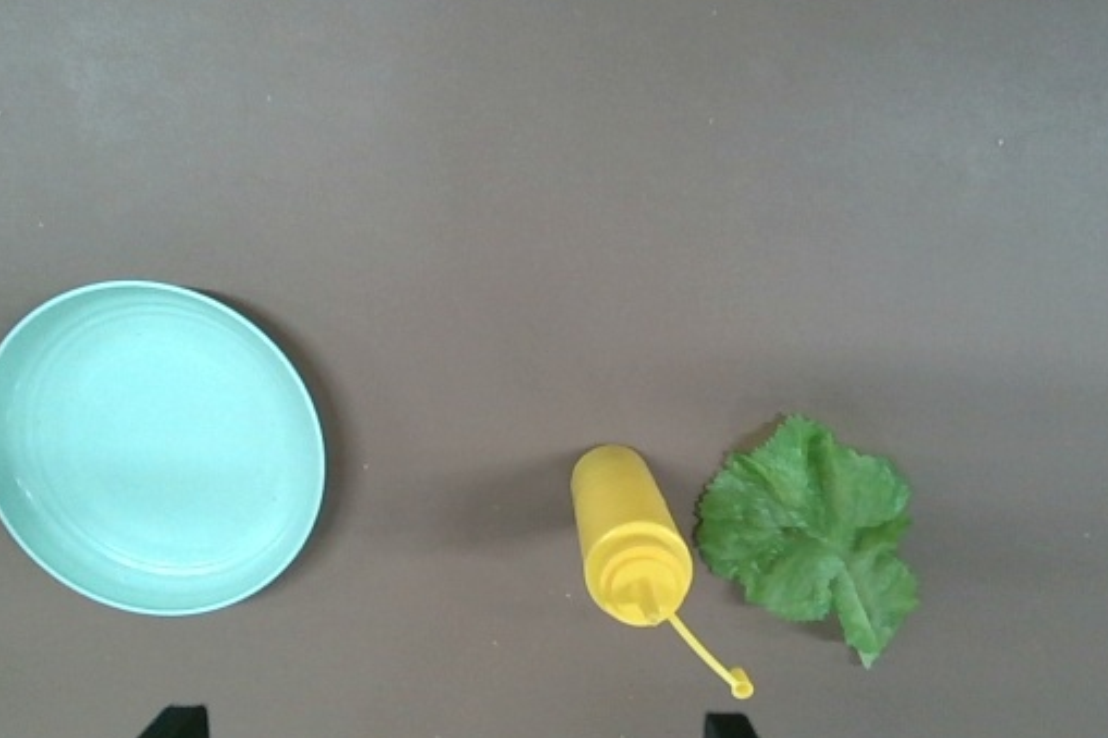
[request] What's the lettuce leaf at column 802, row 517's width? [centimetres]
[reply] It measures about 14.3 centimetres.
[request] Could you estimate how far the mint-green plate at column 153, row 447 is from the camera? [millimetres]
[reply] It's 493 millimetres away.
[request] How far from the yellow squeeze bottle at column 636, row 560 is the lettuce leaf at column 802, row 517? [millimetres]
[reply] My estimate is 184 millimetres.
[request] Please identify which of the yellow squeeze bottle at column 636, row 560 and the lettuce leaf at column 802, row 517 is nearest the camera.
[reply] The closer one is the yellow squeeze bottle.
